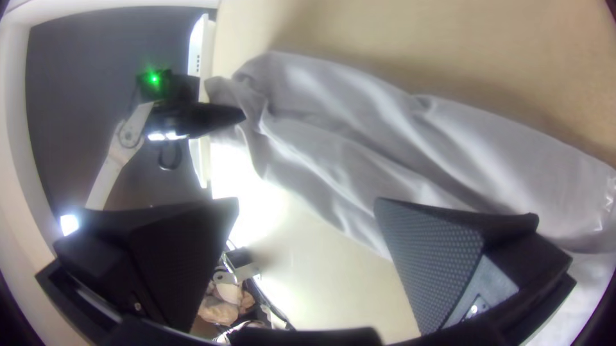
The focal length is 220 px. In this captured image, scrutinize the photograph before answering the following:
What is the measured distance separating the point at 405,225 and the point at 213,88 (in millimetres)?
298

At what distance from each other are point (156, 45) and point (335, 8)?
147.8 cm

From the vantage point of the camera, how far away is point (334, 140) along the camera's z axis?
0.203 meters

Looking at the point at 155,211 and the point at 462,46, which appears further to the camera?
the point at 462,46

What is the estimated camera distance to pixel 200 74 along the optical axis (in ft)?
1.727

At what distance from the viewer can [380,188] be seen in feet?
0.579

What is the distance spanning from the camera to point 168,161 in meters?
0.312

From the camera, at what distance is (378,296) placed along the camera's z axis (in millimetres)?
200

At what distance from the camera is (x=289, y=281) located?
0.360 meters

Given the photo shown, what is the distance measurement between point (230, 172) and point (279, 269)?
24.1 centimetres

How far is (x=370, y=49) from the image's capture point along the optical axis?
7.08 inches

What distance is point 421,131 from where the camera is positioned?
0.150m

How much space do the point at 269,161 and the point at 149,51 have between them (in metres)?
1.437

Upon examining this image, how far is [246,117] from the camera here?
0.285m

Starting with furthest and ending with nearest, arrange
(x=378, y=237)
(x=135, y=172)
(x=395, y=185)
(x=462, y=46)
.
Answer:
(x=135, y=172), (x=378, y=237), (x=395, y=185), (x=462, y=46)

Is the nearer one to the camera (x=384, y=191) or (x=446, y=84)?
(x=446, y=84)

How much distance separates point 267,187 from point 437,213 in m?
0.316

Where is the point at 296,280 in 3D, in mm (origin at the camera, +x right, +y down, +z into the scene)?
(-22, 235, 337)

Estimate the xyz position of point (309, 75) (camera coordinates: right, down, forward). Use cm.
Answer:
(0.1, -7.5, 22.1)

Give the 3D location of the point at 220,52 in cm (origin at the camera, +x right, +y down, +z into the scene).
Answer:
(-21.1, -22.6, 46.4)

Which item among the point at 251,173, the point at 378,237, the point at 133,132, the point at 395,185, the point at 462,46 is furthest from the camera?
the point at 251,173

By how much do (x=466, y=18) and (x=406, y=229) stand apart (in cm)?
15.1

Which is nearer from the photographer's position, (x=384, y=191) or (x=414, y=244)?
(x=414, y=244)
